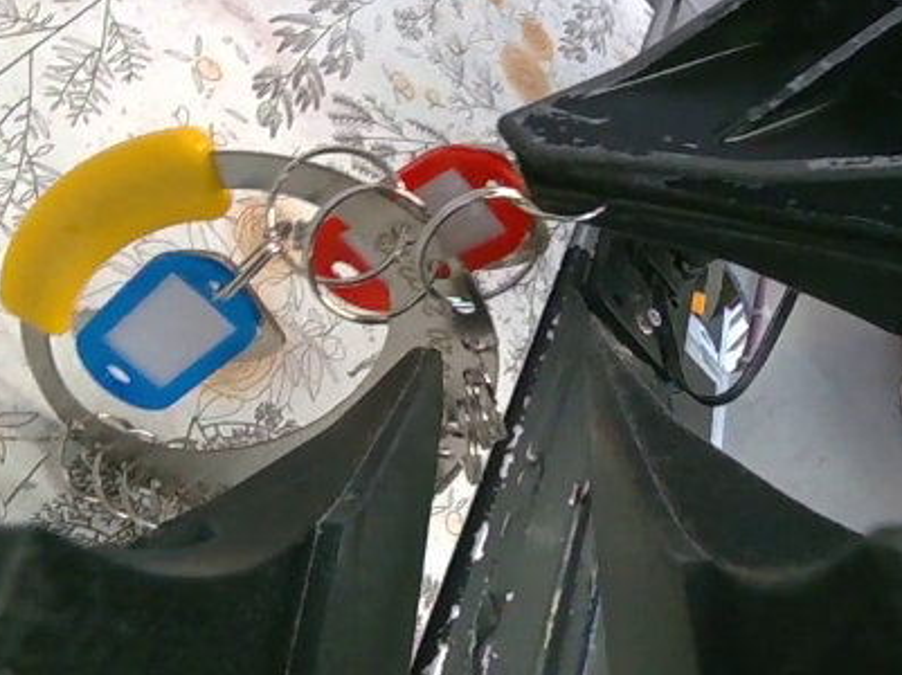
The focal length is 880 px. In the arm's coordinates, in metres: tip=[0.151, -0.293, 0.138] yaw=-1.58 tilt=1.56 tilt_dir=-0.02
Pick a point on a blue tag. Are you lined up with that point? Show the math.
Blue tag: at (160, 334)
Spot straight below the gripper: (135, 546)
Error right in the picture ≈ -0.037 m (measured in the arm's xy plane; from this camera angle, the point appears right of the landing spot)
Error up in the picture ≈ 0.013 m
Picture right, in the arm's axes = (cos(yaw), sin(yaw)) = (cos(-1.58), sin(-1.58)) = (-0.009, -1.000)
Picture up, in the arm's axes = (-sin(yaw), cos(yaw)) = (1.000, -0.009)
Move = error right × picture right + error up × picture up = -0.037 × (-0.009, -1.000) + 0.013 × (1.000, -0.009) = (0.013, 0.037) m
New position = tip + move = (0.151, -0.293) + (0.013, 0.037) = (0.164, -0.256) m
Length of the move = √(0.013² + 0.037²) = 0.039 m
Lined up (within 0.02 m)? 0.039 ≥ 0.02, so no
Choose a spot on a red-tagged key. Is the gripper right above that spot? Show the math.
Red-tagged key: at (491, 230)
Spot straight below the gripper: (135, 546)
Error right in the picture ≈ -0.013 m (measured in the arm's xy plane; from this camera angle, the point appears right of the landing spot)
Error up in the picture ≈ 0.017 m
Picture right, in the arm's axes = (cos(yaw), sin(yaw)) = (cos(-1.58), sin(-1.58)) = (-0.009, -1.000)
Picture up, in the arm's axes = (-sin(yaw), cos(yaw)) = (1.000, -0.009)
Move = error right × picture right + error up × picture up = -0.013 × (-0.009, -1.000) + 0.017 × (1.000, -0.009) = (0.017, 0.013) m
New position = tip + move = (0.151, -0.293) + (0.017, 0.013) = (0.168, -0.280) m
Length of the move = √(0.017² + 0.013²) = 0.021 m
Lined up (within 0.02 m)? 0.021 ≥ 0.02, so no
